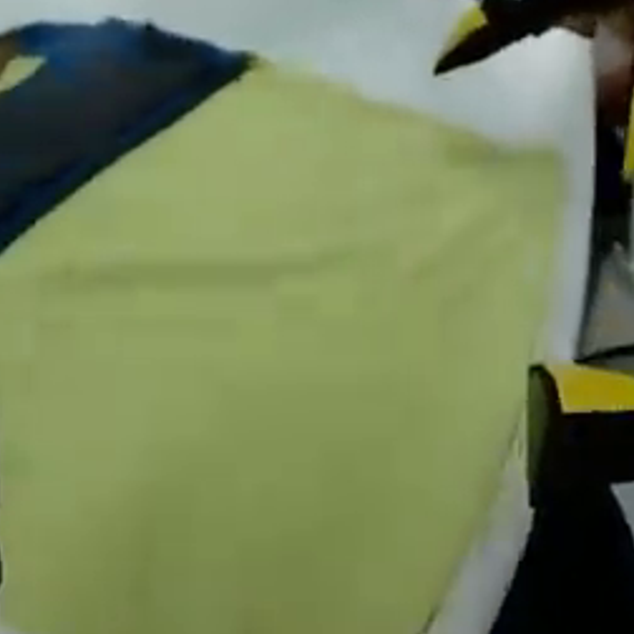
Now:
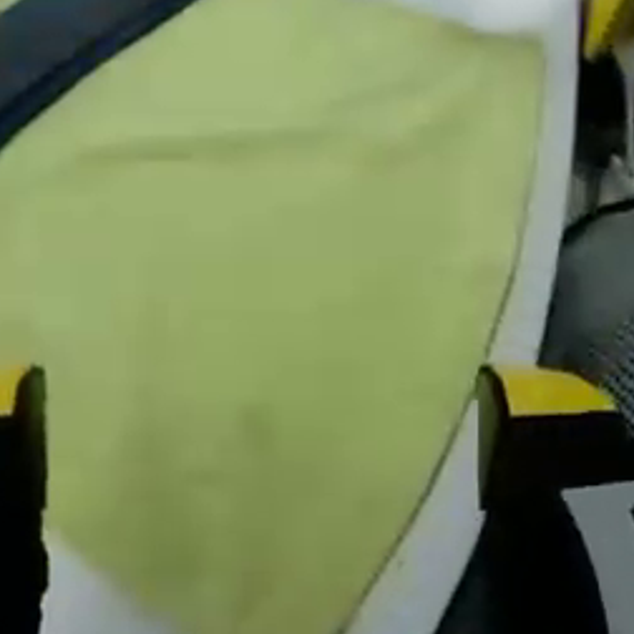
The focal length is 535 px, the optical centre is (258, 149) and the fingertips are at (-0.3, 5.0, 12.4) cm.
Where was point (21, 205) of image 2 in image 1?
[19, 321]
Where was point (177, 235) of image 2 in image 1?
[180, 371]
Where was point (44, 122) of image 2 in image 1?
[45, 228]
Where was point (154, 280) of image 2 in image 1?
[154, 420]
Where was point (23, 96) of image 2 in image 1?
[25, 197]
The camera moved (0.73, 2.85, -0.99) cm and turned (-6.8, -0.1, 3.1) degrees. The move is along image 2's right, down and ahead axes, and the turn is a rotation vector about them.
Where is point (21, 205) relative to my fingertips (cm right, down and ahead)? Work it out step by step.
In image 1: (19, 321)
Lens distortion: too large to triangulate
Depth ~ 21.5 cm
Right of the camera ~ -10.3 cm
Down from the camera ~ 2.4 cm
From the fingertips = (right, down, depth) - fingertips = (-10.3, 2.4, 21.5) - (-0.3, 5.0, 12.4) = (-10.0, -2.6, 9.1) cm
Between the fingers? no
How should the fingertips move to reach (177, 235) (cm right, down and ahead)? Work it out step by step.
In image 1: (180, 371)
Lens distortion: too large to triangulate
Depth ~ 20.7 cm
Right of the camera = (x - centre x) * depth / focal length = (177 - 258) * 20.7 / 535 = -3.1 cm
Down from the camera = (y - centre y) * depth / focal length = (235 - 149) * 20.7 / 535 = 3.3 cm
From the fingertips = (right, down, depth) - fingertips = (-3.1, 3.3, 20.7) - (-0.3, 5.0, 12.4) = (-2.8, -1.7, 8.3) cm
Between the fingers? no
